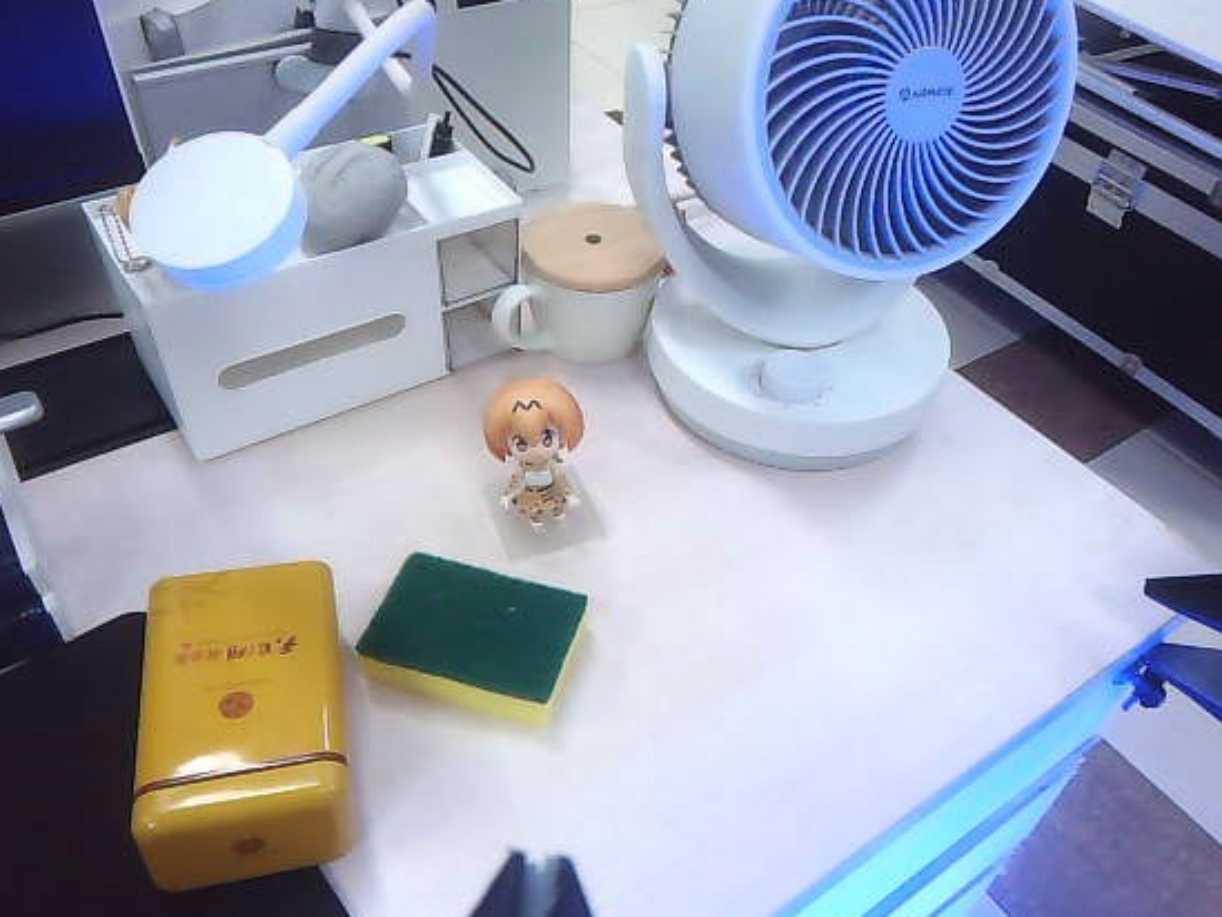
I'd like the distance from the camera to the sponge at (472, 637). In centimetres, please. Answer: Looks like 52.1 cm.
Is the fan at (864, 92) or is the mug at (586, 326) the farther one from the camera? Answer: The mug is farther.
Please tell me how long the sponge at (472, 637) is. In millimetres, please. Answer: 105 mm, roughly.
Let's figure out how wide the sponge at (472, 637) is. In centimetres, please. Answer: roughly 7.1 cm
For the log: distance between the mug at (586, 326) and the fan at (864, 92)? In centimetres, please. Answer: Looks like 25.7 cm.
